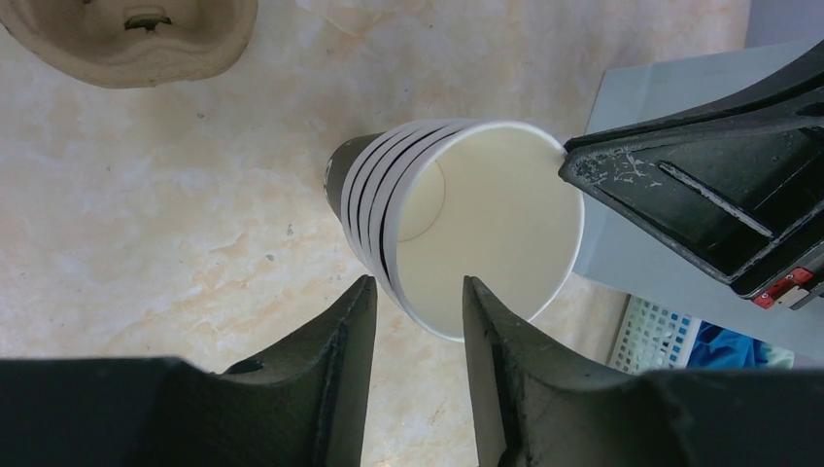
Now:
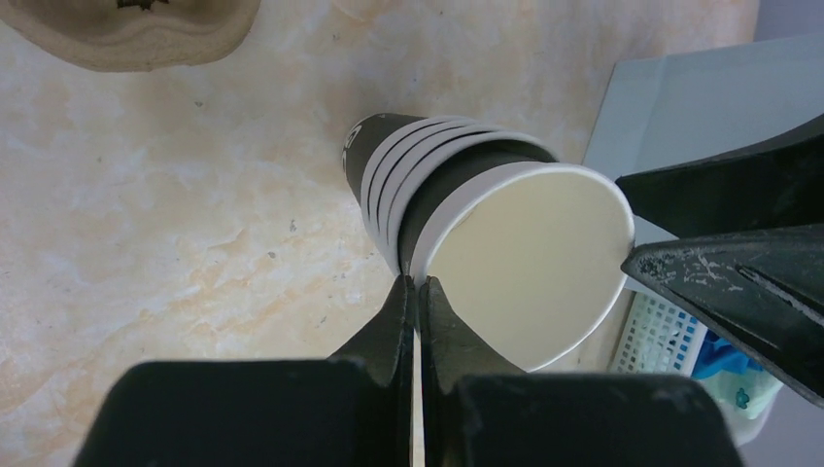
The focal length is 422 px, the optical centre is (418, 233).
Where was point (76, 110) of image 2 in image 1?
[87, 123]
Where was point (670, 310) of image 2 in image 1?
[664, 312]
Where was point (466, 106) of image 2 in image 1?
[457, 114]
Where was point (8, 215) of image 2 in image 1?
[25, 220]
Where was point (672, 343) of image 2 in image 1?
[666, 345]
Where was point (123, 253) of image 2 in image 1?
[130, 256]
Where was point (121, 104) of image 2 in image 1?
[129, 117]
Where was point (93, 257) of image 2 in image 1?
[102, 259]
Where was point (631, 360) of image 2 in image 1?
[626, 362]
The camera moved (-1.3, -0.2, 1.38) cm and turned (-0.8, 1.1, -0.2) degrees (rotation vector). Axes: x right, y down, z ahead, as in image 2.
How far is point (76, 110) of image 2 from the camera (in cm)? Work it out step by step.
Match in image 1: (87, 123)
Lens distortion: small
Corrected for the turn = (87, 123) rotated by (0.8, -1.1, 0.2) degrees = (73, 114)
Shift in y = 114 - 110 = 4 px, too small to triangulate
Depth ≈ 23.1 cm
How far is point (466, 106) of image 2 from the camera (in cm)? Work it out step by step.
Match in image 1: (457, 114)
Lens distortion: small
Corrected for the turn = (457, 114) rotated by (0.8, -1.1, 0.2) degrees = (449, 108)
Shift in x = 449 - 466 = -17 px
Pixels from centre = 449 - 418 = 31 px
Depth = (focal length × move right - pixels from centre × move ahead) / shift = (422 × (-1.3) - 31 × 1.38) / (-17) = (-548.6 - 42.78) / (-17) = -591.38 / (-17) = 34.8 cm
